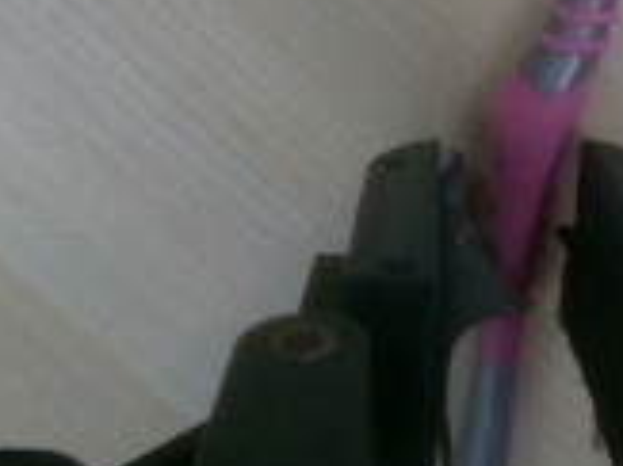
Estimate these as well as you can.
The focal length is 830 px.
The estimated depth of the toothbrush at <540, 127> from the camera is 9.0cm.
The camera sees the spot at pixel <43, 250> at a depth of 13.0cm.
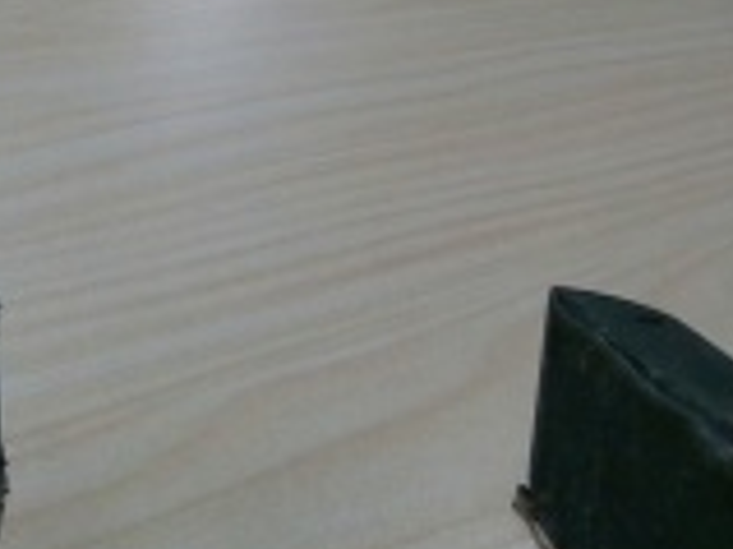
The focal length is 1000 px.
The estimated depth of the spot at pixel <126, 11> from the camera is 29.7cm.
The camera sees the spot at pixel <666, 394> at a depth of 8.5cm.
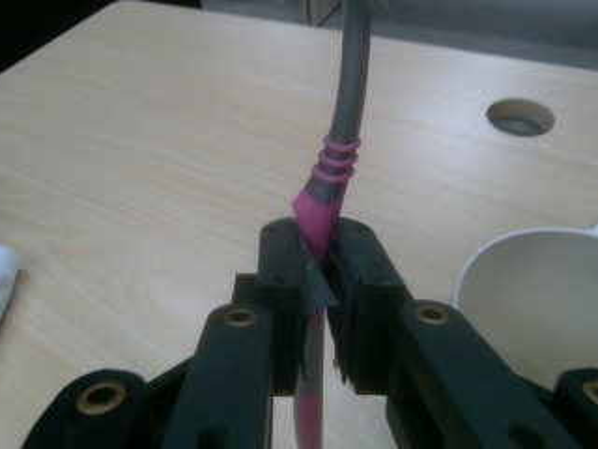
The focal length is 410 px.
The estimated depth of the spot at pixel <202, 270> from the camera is 27.0cm.
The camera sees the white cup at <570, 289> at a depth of 16.3cm.
